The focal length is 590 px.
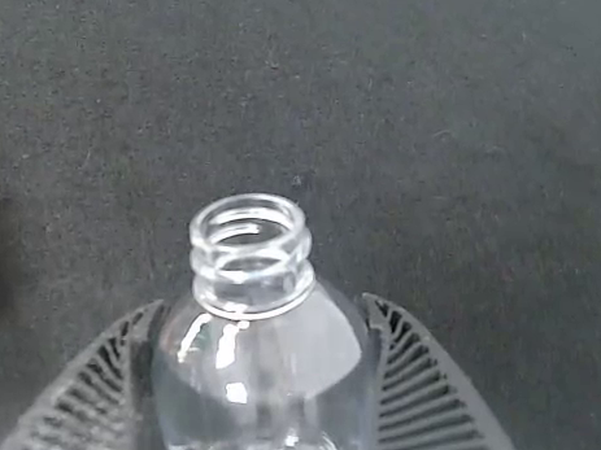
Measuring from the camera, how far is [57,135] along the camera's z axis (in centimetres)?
27.7

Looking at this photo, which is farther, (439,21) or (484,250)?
(439,21)

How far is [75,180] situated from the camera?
0.27 metres

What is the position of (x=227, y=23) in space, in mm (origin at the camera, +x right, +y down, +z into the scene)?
(-38, -104, 307)

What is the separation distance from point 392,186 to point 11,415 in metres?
0.18

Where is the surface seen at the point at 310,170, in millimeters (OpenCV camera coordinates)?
(5, -25, 271)

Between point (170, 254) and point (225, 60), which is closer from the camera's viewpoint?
point (170, 254)

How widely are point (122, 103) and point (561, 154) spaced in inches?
8.16

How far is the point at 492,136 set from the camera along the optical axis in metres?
0.28

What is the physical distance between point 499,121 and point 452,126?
0.02 meters

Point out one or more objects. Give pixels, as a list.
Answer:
- open bottle [251,250]

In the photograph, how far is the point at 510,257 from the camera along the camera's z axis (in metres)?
0.25

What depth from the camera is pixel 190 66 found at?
0.29 m

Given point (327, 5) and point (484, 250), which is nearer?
point (484, 250)

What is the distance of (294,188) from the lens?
26.7 cm

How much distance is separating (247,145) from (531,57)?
0.485 ft

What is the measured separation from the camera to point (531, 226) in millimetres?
261

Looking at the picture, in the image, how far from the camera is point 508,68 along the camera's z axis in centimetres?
29.7
